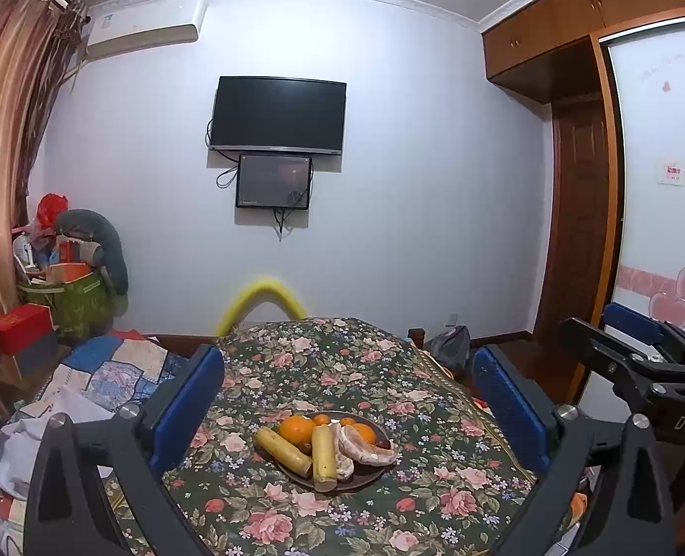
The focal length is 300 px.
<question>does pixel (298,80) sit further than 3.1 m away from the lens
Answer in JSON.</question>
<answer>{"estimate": false}</answer>
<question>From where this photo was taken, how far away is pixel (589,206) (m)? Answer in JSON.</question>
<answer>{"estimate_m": 1.55}</answer>
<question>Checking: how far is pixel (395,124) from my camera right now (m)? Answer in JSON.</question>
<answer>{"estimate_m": 1.64}</answer>
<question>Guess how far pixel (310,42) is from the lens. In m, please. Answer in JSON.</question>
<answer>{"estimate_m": 1.41}</answer>
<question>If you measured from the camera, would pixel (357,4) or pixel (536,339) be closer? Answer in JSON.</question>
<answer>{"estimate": "pixel (357,4)"}</answer>
